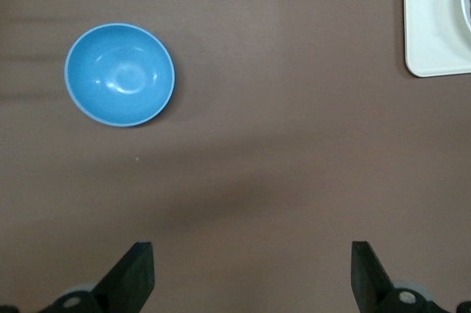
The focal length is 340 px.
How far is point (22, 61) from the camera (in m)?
0.46
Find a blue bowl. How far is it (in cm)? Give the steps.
Location: (120, 75)
Edge pixels: (119, 23), (119, 126)
Apparent size = 126 - 23 = 103 px
True size ≈ 13.5 cm
Distance = focal length * true size / apparent size = 340 * 13.5 / 103 = 44.6 cm
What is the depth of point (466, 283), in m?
0.67
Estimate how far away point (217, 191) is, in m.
0.54
